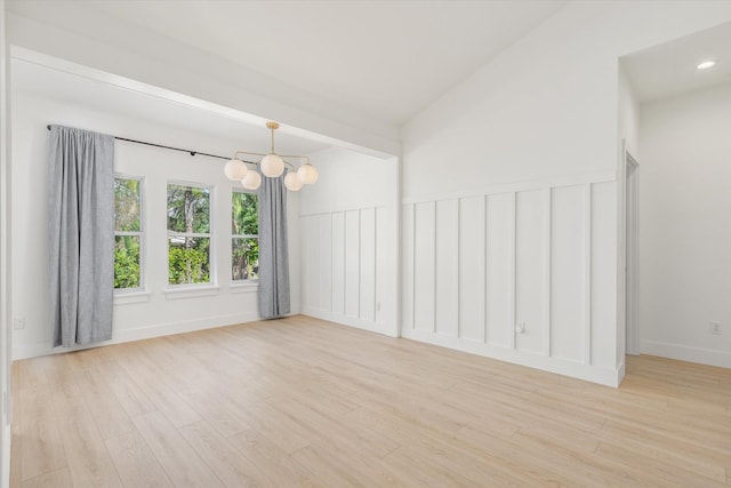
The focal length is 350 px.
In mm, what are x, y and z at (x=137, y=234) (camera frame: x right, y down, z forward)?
(-3110, -125, 4789)

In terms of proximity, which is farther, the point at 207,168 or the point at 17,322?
the point at 207,168

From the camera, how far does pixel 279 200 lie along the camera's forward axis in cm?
612

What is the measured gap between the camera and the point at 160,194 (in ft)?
16.1

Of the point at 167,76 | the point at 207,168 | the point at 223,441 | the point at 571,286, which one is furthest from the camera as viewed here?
the point at 207,168

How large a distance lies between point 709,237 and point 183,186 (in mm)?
6615

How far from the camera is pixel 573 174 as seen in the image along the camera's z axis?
133 inches

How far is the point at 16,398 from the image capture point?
9.40 feet

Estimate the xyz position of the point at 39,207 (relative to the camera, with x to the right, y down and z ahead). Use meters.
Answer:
(-3.72, -0.42, 4.00)

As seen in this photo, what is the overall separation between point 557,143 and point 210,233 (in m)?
4.86

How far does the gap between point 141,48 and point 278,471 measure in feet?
10.5

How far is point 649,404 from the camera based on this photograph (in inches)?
110

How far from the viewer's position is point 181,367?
3646 mm

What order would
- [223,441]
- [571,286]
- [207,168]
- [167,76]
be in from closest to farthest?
[223,441] → [167,76] → [571,286] → [207,168]

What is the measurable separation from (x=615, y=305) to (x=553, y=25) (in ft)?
9.22

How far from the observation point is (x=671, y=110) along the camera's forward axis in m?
3.96

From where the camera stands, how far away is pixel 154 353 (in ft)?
13.4

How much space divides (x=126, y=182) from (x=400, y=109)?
3805mm

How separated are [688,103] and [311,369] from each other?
499 centimetres

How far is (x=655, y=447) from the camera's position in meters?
2.21

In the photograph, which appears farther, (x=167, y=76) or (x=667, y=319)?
(x=667, y=319)

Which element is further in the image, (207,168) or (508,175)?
(207,168)

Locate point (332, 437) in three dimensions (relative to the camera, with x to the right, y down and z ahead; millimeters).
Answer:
(-216, 1281, 2328)
